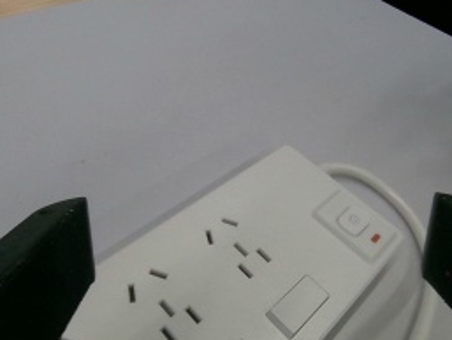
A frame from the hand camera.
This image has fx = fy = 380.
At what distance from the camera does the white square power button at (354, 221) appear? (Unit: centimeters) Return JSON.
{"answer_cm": 19.7}

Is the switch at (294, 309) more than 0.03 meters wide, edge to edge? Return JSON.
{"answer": false}

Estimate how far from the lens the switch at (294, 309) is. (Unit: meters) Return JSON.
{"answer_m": 0.162}

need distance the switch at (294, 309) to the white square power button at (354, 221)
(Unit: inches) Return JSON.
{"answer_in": 2.5}

